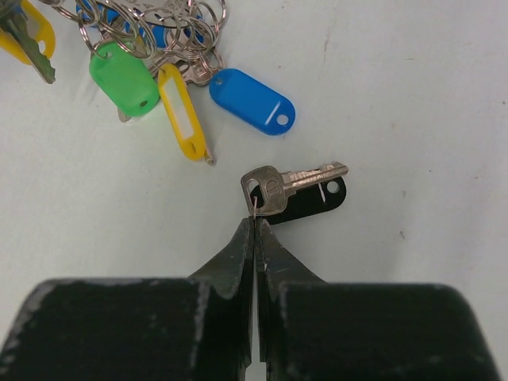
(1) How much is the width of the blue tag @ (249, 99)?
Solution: 0.8 inches
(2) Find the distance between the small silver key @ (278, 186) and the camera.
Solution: 6.2 inches
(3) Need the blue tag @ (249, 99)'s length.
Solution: 1.9 inches
